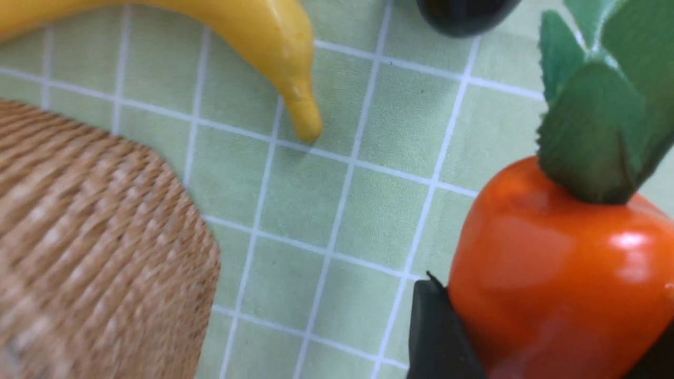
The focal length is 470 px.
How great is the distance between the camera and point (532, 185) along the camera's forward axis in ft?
0.273

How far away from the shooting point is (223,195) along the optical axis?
0.784 feet

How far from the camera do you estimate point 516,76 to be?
20.7 centimetres

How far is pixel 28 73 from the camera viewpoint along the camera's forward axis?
9.77 inches

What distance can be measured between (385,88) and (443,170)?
0.046m

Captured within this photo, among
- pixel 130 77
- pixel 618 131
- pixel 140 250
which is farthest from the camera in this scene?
pixel 130 77

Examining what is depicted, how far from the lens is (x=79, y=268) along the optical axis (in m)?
0.152

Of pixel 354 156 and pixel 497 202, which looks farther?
pixel 354 156

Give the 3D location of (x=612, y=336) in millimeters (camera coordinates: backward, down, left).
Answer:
(-76, 22, -43)

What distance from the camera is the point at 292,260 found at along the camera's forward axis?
0.784ft

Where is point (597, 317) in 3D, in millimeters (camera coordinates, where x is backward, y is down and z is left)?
(-74, 19, -40)

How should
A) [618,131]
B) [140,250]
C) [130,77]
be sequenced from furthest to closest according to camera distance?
[130,77], [140,250], [618,131]

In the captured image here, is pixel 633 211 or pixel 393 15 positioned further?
pixel 393 15

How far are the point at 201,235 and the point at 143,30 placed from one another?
103 millimetres

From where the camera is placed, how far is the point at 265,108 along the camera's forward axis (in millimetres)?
227

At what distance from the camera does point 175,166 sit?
240mm

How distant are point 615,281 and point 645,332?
0.012 metres

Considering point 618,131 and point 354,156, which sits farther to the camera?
point 354,156

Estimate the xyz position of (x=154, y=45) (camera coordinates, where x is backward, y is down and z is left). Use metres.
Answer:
(-0.231, -0.073, 0.090)

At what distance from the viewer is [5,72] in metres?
0.251

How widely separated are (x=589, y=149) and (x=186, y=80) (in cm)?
20.2
